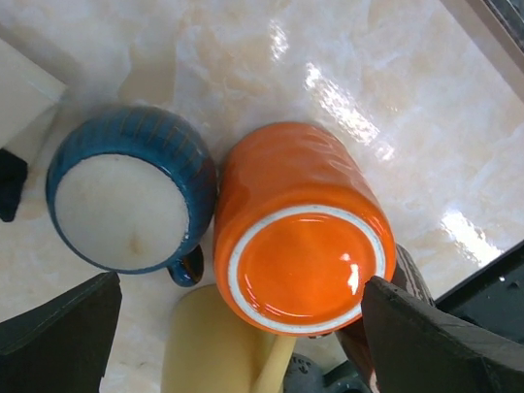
Input: If a scanner read the photo column by column starting from the right, which would it reach first: the light blue mug at (131, 174) or the orange mug at (306, 243)?
Output: the orange mug
Input: If a tape measure were stretched from the light blue mug at (131, 174) to the orange mug at (306, 243), which way would it unroll in the image, right or left?
Output: right
